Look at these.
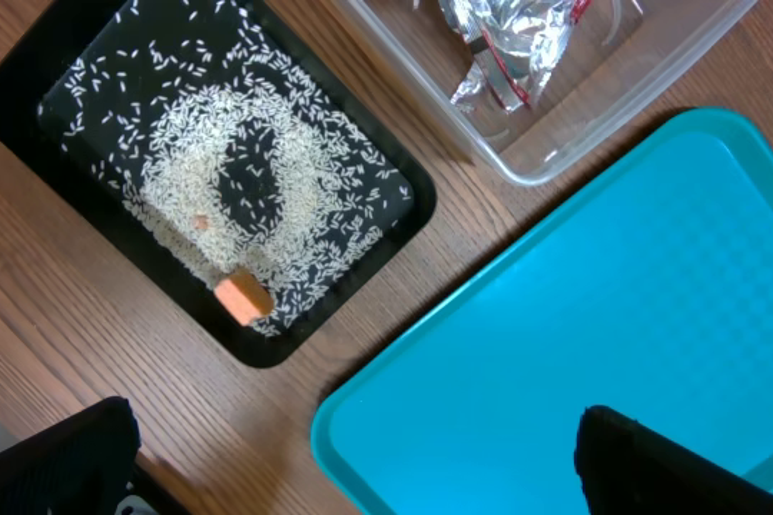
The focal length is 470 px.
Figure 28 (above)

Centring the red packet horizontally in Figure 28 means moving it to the left.
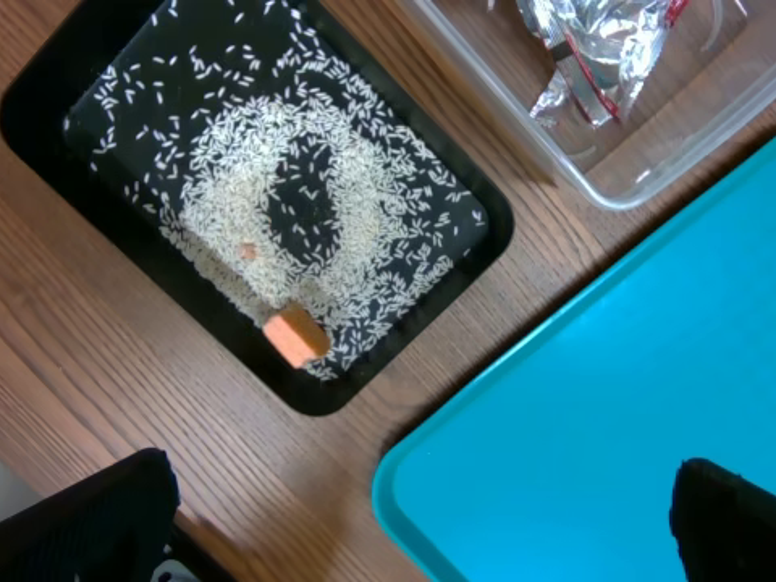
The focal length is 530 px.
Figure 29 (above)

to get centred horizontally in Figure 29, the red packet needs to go left.
